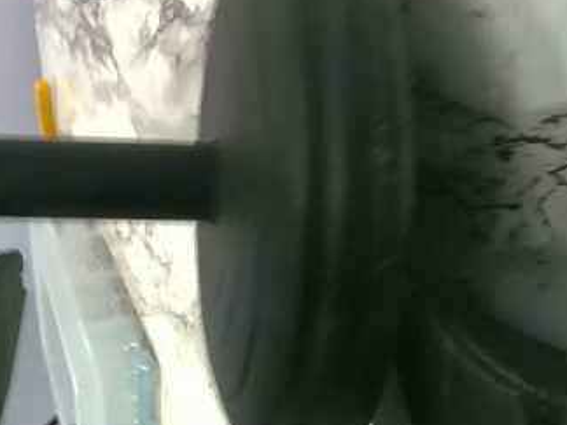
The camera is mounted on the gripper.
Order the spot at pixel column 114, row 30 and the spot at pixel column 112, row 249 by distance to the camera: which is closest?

The spot at pixel column 114, row 30

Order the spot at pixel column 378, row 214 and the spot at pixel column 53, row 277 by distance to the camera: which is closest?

The spot at pixel column 378, row 214

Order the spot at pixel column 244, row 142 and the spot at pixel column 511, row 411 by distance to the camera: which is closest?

The spot at pixel column 511, row 411

